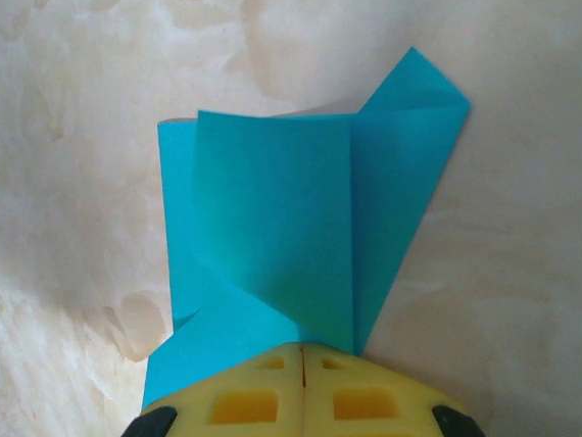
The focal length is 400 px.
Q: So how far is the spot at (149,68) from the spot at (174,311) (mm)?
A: 69 mm
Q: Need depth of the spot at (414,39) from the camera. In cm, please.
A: 6.5 cm
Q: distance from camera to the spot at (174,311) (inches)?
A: 4.7 in
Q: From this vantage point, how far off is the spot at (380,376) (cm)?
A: 7.4 cm
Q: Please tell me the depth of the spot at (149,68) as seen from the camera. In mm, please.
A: 108 mm
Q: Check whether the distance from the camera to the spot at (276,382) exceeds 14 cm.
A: no
